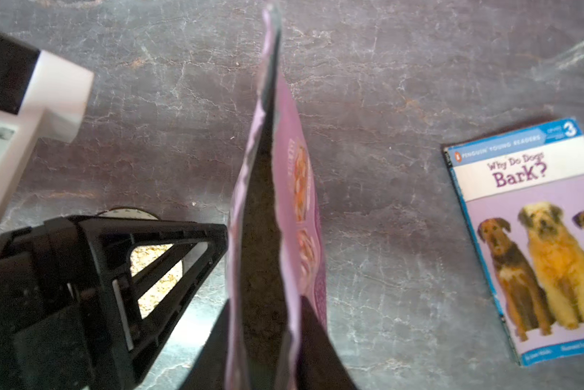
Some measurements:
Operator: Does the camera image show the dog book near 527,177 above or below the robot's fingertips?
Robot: above
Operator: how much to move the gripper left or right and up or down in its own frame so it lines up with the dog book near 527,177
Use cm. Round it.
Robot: 31 right, then 4 down
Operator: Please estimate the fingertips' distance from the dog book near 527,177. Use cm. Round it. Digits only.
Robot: 37
